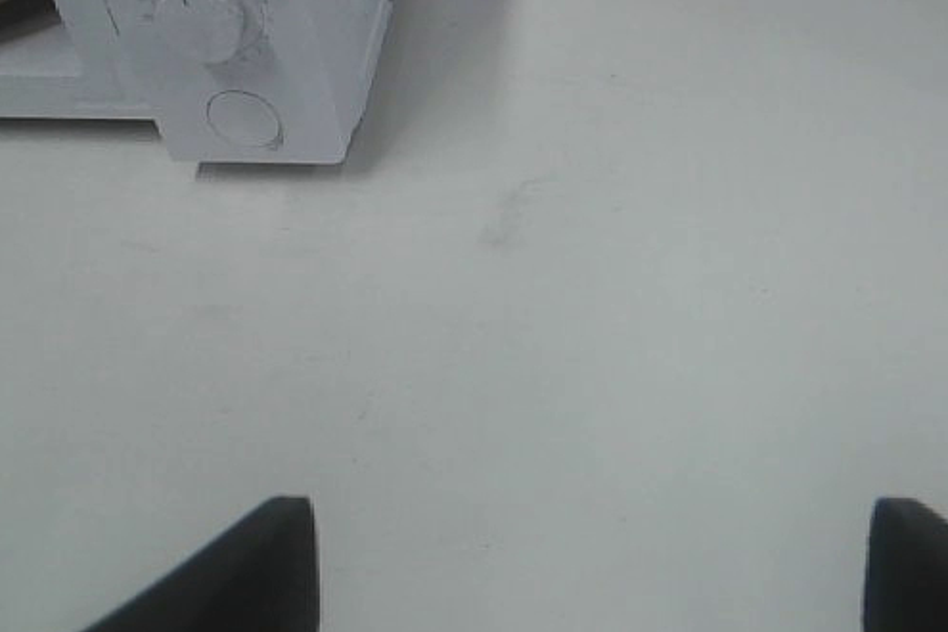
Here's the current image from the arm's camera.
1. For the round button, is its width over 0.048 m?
no
